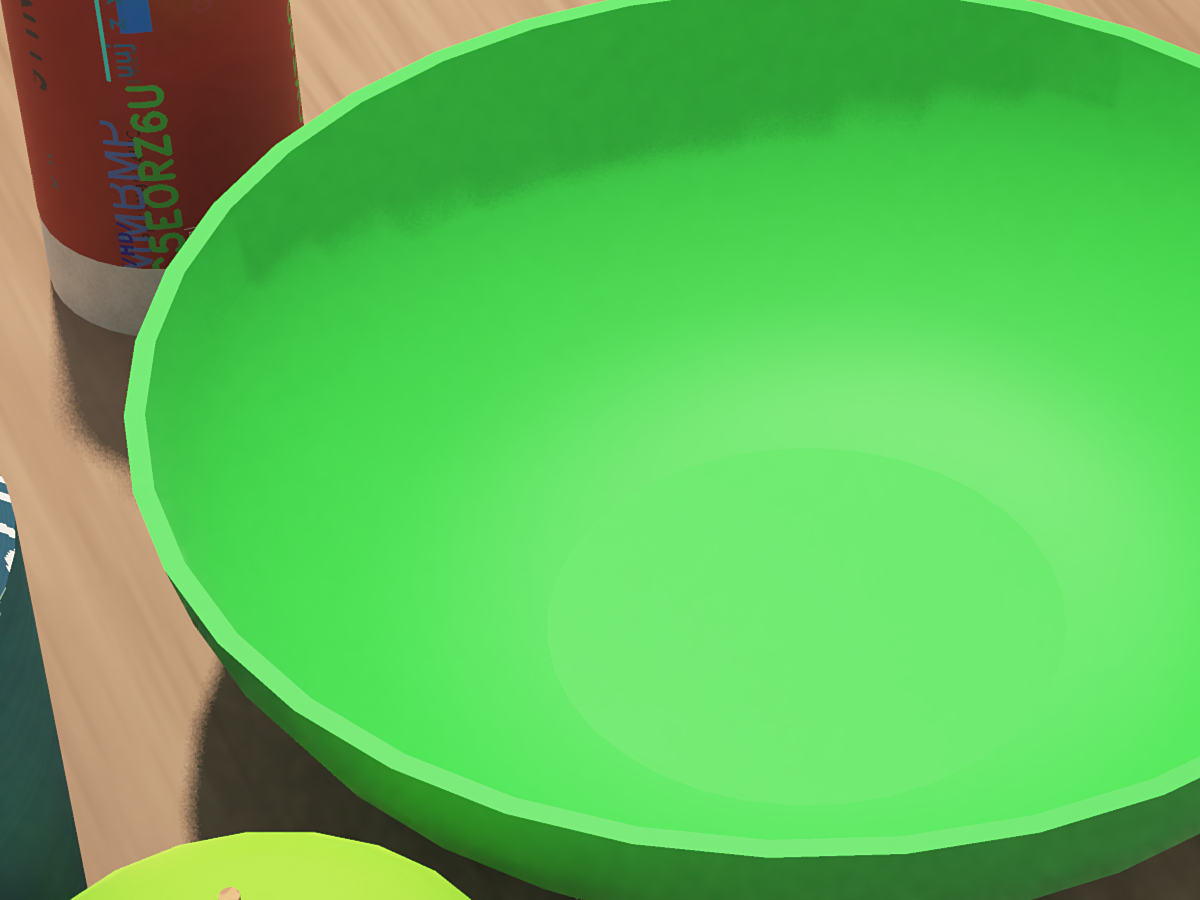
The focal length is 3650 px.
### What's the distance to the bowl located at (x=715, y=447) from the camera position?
Measured from the camera, the bowl located at (x=715, y=447) is 589 millimeters away.

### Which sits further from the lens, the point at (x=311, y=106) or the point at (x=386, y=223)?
Between the point at (x=311, y=106) and the point at (x=386, y=223), the one that lies farther from the camera is the point at (x=311, y=106).

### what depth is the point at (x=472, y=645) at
The point at (x=472, y=645) lies at roughly 555 millimeters from the camera.

